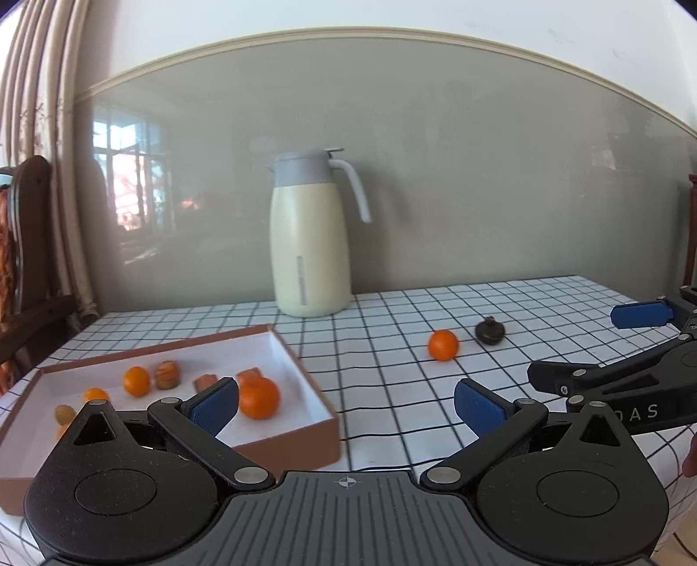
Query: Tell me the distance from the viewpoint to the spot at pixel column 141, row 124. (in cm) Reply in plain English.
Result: About 56.7 centimeters.
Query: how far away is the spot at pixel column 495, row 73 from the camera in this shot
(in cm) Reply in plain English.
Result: Depth: 59.6 centimeters.
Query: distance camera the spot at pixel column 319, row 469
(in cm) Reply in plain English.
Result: Roughly 22.9 centimeters from the viewpoint.
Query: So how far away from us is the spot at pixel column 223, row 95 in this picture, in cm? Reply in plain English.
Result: Roughly 57.4 centimeters.
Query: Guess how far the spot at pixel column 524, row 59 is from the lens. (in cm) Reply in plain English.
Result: I'd estimate 58.6 centimeters.
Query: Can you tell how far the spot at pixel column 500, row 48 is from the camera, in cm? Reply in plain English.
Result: Its depth is about 57.7 centimeters.
